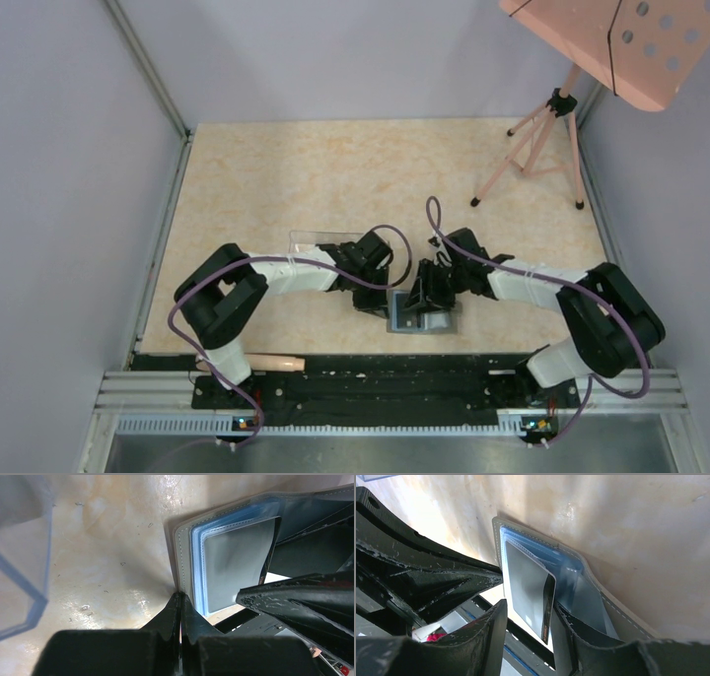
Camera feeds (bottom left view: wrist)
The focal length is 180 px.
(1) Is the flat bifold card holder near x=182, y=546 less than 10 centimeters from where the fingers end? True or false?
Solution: True.
